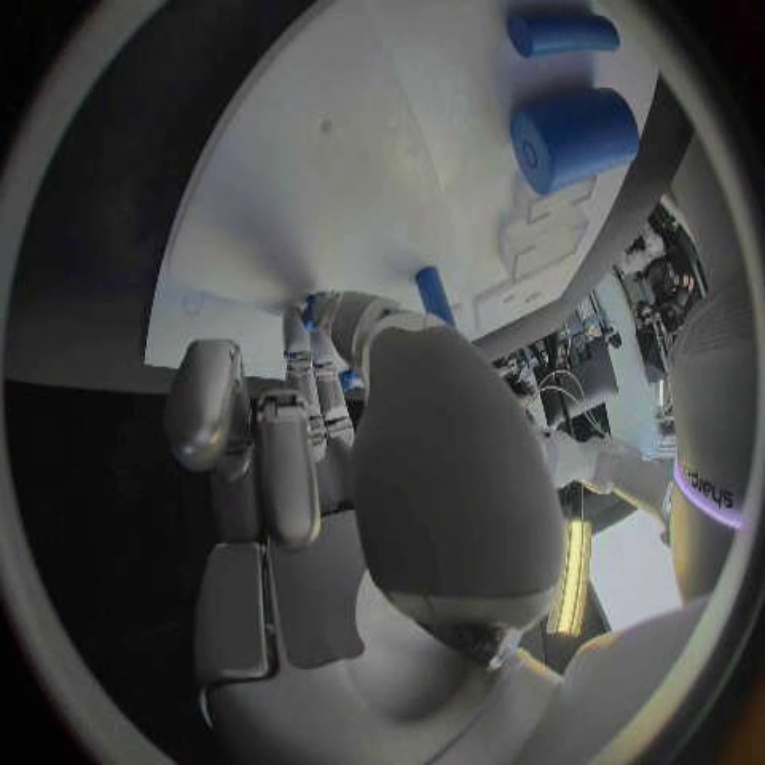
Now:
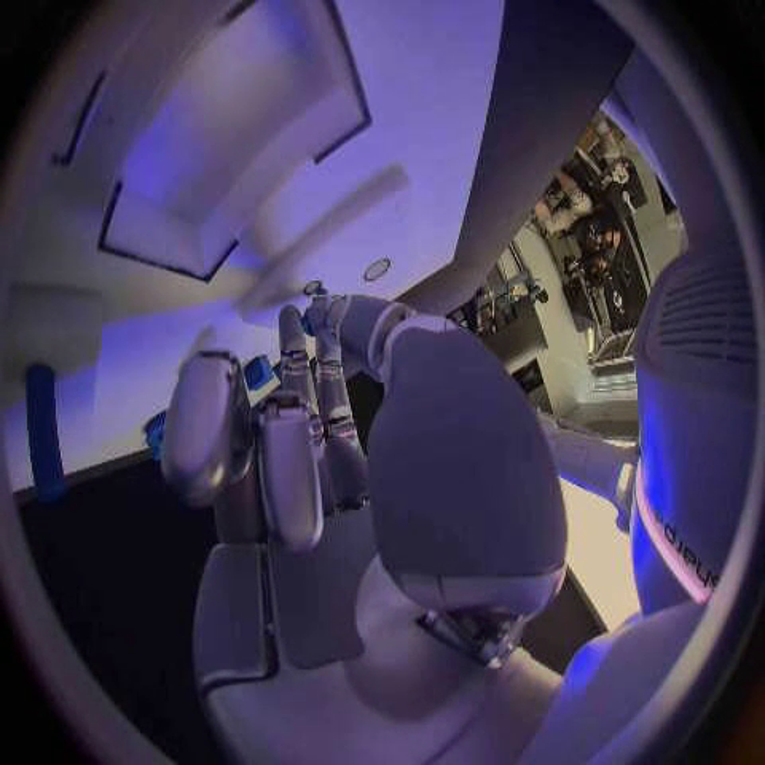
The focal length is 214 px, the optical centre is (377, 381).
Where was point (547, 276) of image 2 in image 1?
[621, 320]
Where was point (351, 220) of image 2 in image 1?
[539, 273]
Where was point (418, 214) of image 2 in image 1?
[558, 272]
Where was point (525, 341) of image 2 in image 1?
[596, 382]
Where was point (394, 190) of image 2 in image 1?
[556, 262]
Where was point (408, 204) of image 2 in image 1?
[557, 268]
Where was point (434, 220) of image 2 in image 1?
[561, 275]
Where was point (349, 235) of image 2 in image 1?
[535, 278]
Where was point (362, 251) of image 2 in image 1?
[533, 286]
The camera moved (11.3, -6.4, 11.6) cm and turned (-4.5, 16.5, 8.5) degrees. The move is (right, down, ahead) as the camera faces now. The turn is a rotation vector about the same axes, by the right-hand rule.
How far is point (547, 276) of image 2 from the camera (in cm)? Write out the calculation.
Same point in image 1: (621, 320)
Lens distortion: too large to triangulate
Estimated depth ≈ 206.1 cm
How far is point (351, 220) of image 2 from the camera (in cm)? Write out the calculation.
Same point in image 1: (539, 273)
Lens distortion: too large to triangulate
Estimated depth ≈ 9.5 cm
